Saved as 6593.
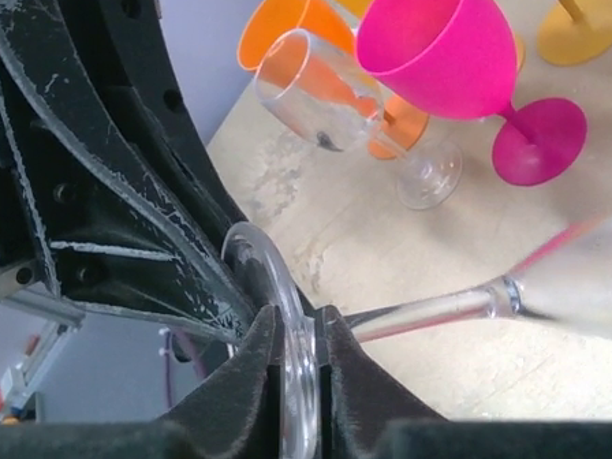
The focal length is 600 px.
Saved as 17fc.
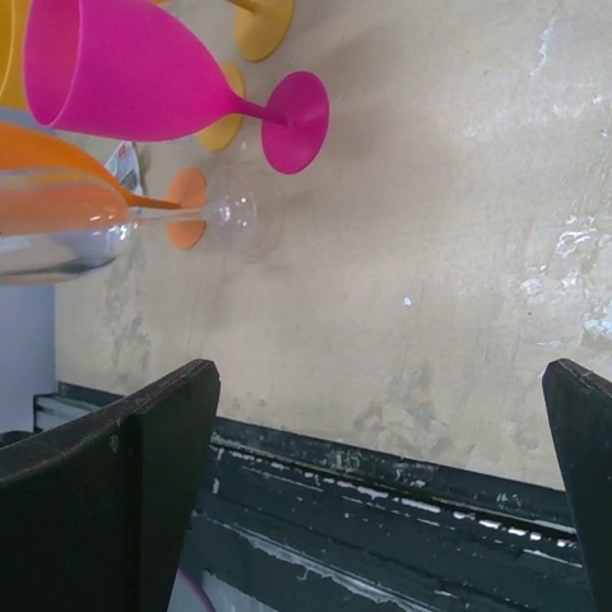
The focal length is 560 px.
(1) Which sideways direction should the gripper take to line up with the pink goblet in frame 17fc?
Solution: left
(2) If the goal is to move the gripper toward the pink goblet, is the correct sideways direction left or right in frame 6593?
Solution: right
